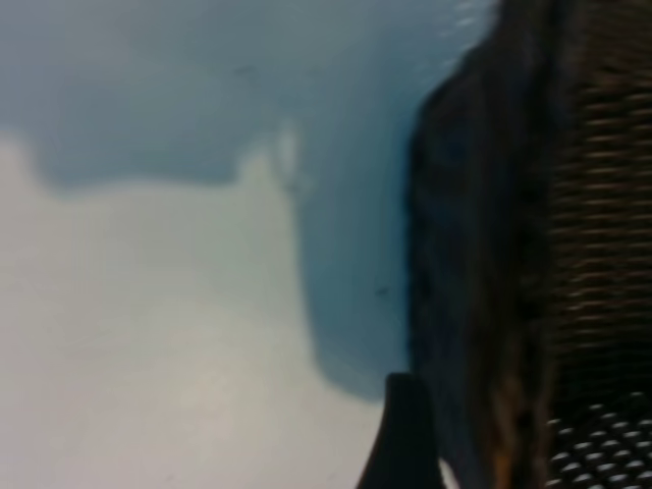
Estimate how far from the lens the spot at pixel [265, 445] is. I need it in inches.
7.4in.
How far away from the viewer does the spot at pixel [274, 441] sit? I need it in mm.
188mm.
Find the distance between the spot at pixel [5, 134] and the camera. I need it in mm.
141mm.
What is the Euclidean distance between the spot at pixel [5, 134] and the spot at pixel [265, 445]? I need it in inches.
5.0in.
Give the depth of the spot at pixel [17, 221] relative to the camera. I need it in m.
0.147m.
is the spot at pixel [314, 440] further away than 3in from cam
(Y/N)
Y.
